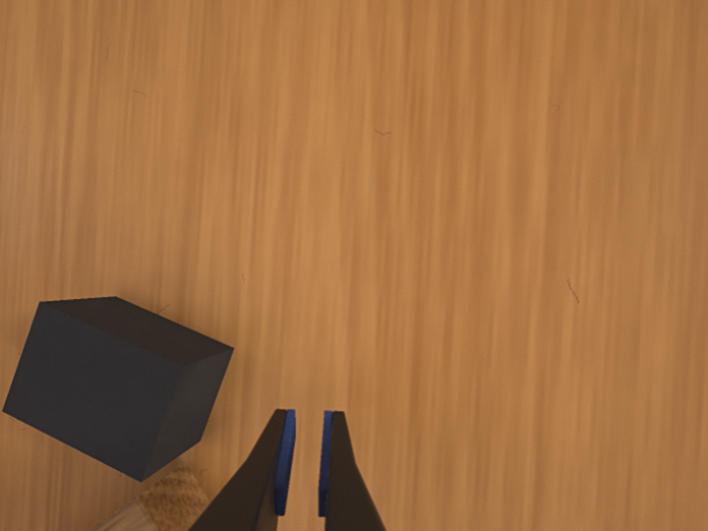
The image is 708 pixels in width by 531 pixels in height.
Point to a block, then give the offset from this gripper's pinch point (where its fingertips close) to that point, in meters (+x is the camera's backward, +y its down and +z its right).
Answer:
(117, 382), offset (-0.023, -0.005, -0.062)

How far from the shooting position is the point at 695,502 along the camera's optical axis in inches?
6.06

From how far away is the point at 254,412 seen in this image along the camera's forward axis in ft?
0.593

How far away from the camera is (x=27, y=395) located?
0.511ft

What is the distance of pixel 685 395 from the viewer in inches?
6.10

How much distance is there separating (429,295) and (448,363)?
2.4 cm

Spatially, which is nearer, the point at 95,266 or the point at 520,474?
the point at 520,474

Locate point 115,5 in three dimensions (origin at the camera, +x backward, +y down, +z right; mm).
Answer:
(-194, -104, -95)

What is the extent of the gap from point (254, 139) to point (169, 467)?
130 mm

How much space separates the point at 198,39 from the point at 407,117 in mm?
88

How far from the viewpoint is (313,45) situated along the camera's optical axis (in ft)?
0.587

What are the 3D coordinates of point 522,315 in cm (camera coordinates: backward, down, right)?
(-16.4, 1.7, 5.7)

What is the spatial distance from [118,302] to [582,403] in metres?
0.171

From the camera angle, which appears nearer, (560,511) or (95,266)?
(560,511)

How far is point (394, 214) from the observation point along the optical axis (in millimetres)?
172

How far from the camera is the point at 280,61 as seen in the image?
18.1 centimetres

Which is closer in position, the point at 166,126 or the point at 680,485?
the point at 680,485

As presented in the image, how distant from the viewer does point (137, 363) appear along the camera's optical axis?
0.488 feet
